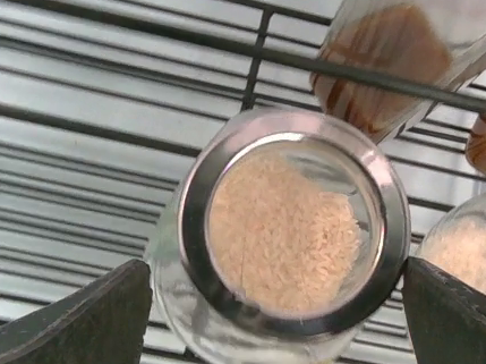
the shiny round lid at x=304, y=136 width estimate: 6.7 centimetres
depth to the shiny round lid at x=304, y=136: 14.5 centimetres
